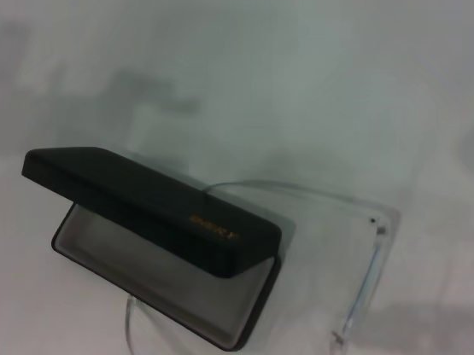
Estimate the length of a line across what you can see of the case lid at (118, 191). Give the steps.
True size ~ 16.8 cm
Endpoints: (29, 151), (266, 259)
Size in the image = sqrt((266 - 29)**2 + (259 - 151)**2) = 260 px
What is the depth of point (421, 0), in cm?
36.9
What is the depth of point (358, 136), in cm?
35.6
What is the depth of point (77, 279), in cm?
38.8
